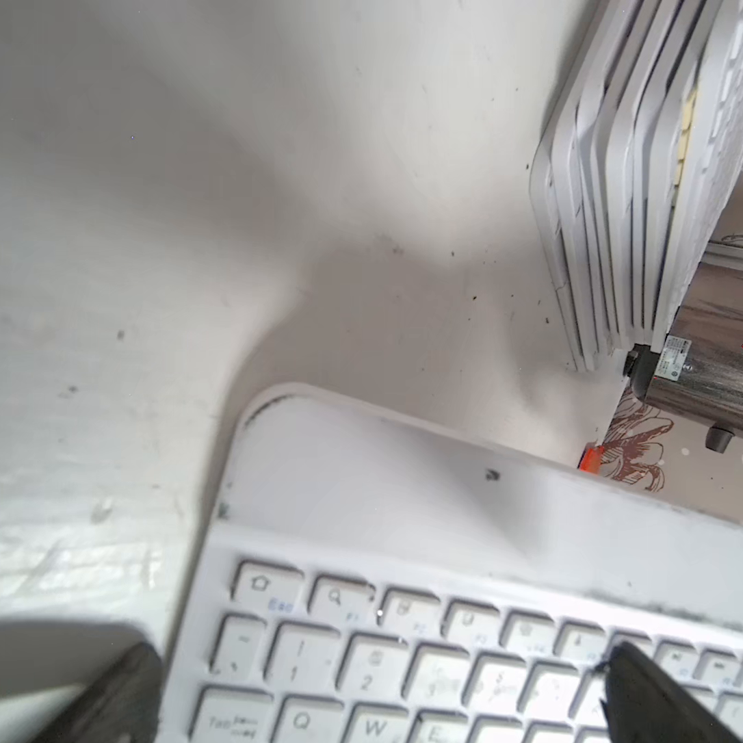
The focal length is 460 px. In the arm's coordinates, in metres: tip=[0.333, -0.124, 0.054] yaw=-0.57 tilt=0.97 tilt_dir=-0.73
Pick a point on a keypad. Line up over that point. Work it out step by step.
Keypad: pixel (438, 712)
Where the gripper would land: (348, 637)
Error right in the image ≈ 0.009 m
Error up in the image ≈ -0.024 m
Image right, in the arm's axes = (cos(yaw), sin(yaw)) = (cos(-0.57), sin(-0.57)) = (0.842, -0.540)
Image up, in the arm's axes = (-sin(yaw), cos(yaw)) = (0.540, 0.842)
Move = error right × image right + error up × image up = 0.009 × (0.842, -0.540) + (-0.024) × (0.540, 0.842) = (-0.005, -0.025) m
New position = tip + move = (0.333, -0.124) + (-0.005, -0.025) = (0.328, -0.149) m
Length of the move = √((-0.005)² + (-0.025)²) = 0.025 m
Lined up before moving (within 0.02 m)? 0.025 ≥ 0.02, so no
